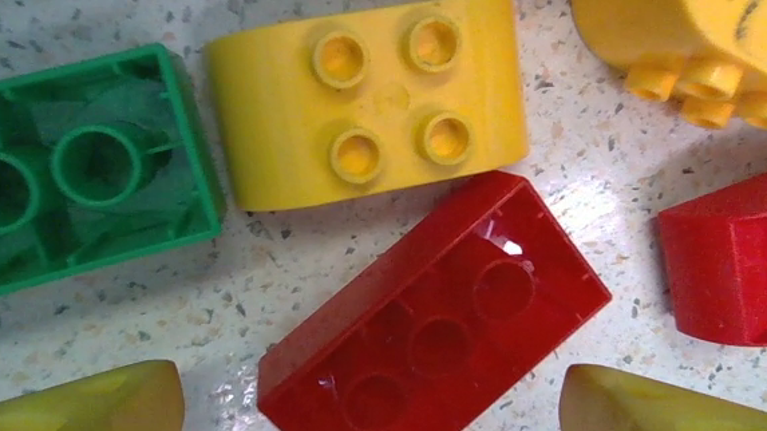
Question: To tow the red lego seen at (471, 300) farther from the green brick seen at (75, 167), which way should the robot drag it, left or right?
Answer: Right

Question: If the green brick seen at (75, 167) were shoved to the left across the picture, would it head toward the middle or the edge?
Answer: The edge

